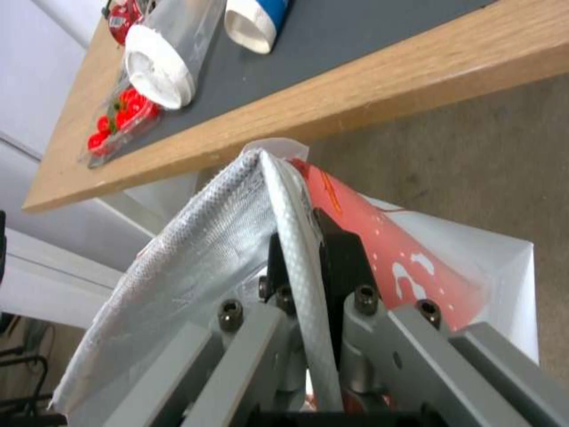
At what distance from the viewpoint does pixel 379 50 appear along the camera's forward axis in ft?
0.717

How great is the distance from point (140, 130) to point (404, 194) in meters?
0.782

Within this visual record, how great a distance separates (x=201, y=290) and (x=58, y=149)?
2.356ft

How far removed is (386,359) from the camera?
8.2 centimetres

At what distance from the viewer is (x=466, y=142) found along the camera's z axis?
86.7 centimetres

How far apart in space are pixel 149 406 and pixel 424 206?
94.0 cm

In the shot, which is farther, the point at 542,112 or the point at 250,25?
the point at 542,112

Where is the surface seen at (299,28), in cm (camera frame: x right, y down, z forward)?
(1.3, -14.2, 28.7)

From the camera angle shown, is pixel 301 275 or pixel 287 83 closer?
pixel 301 275

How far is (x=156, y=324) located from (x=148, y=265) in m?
0.041

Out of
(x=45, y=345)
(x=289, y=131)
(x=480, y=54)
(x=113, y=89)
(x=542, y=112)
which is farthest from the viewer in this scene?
(x=45, y=345)

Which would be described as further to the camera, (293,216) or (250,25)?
(250,25)

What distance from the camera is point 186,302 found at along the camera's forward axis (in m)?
0.157

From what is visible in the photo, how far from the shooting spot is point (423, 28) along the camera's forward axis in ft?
0.660

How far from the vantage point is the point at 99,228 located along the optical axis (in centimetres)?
120.8

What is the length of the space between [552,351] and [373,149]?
63.5 cm

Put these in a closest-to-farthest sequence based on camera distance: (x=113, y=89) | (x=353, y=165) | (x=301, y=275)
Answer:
(x=301, y=275), (x=113, y=89), (x=353, y=165)

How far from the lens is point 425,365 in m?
0.068

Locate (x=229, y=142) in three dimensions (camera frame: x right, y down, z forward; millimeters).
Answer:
(-58, -58, 298)

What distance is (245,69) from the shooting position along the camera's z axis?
0.321 meters

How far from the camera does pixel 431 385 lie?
0.066m

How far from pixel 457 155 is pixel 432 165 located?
0.240ft

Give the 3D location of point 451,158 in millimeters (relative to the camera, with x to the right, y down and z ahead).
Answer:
(508, -134, 877)
